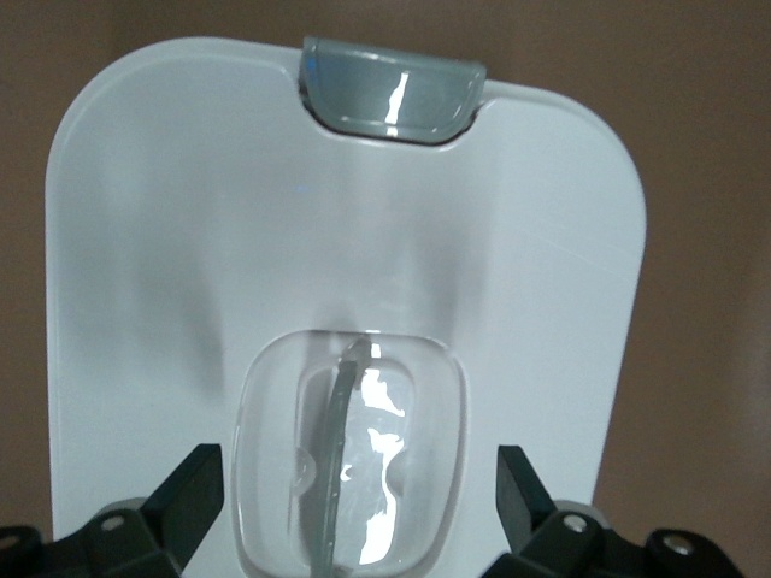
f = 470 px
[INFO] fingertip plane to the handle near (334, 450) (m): 0.05
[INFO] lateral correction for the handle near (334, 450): left
